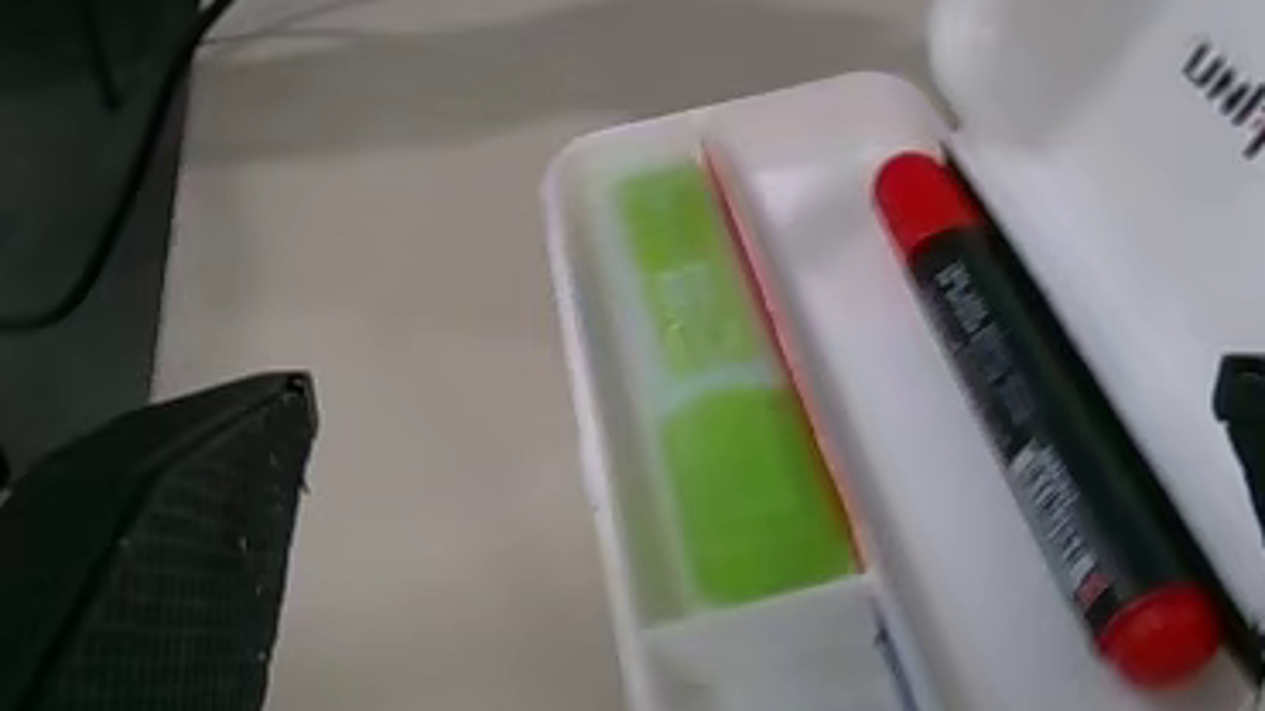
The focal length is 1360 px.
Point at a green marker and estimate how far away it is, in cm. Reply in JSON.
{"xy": [757, 507], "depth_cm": 21.5}
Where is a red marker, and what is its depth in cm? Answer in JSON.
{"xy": [1157, 634], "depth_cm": 18.8}
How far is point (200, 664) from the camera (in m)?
0.078
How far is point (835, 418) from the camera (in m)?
0.258
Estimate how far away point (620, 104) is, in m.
0.351
